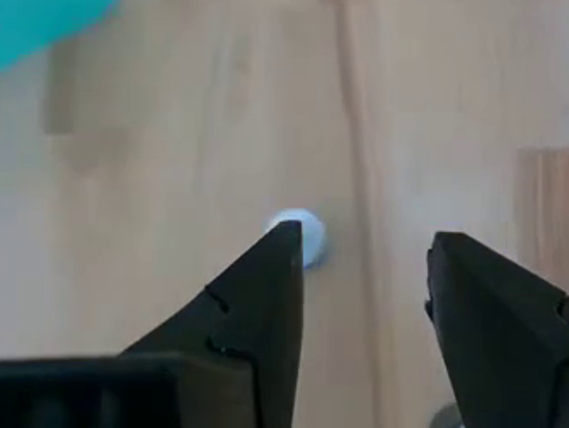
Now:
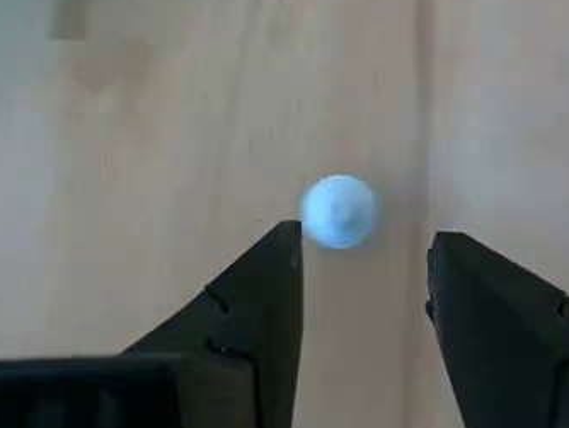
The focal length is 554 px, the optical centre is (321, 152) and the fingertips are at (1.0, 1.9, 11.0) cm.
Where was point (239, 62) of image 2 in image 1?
[203, 134]
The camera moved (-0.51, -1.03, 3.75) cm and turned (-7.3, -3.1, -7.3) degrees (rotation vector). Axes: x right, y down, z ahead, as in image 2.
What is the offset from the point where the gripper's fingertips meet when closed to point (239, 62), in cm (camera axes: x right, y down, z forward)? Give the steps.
Match in image 1: (203, 134)
Lens distortion: small, but there's too little parallax to triangulate reliably
Depth ≈ 17.3 cm
Right of the camera = (x − centre x) × depth ÷ focal length = (239 − 321) × 17.3 ÷ 554 = -2.6 cm
Down from the camera = (y − centre y) × depth ÷ focal length = (62 − 152) × 17.3 ÷ 554 = -2.8 cm
From the fingertips = (right, down, depth) − fingertips = (-2.6, -2.8, 17.3) − (1.0, 1.9, 11.0) = (-3.6, -4.7, 6.3) cm
Is that point where the fingertips would close? no
